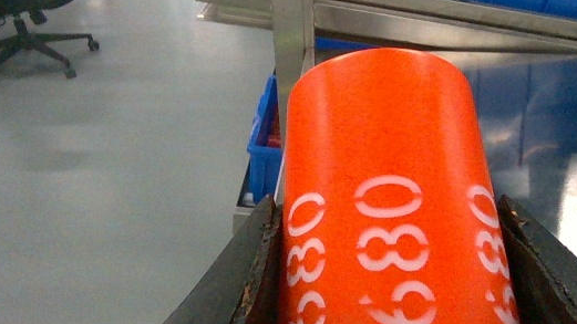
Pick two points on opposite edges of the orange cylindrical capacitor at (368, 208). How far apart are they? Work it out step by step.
Actual size ≈ 4.0 cm
Opposite edges: (282, 208), (495, 208)
Size in pixels = 495 - 282 = 213 px
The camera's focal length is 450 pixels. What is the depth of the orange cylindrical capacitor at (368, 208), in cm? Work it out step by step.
Depth = focal length · actual size / size in pixels = 450 · 4.0 / 213 = 8.5 cm
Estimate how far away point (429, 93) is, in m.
0.09
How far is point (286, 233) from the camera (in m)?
0.08
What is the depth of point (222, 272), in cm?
7.1
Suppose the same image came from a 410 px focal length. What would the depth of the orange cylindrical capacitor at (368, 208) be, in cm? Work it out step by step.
Depth = focal length · actual size / size in pixels = 410 · 4.0 / 213 = 7.7 cm
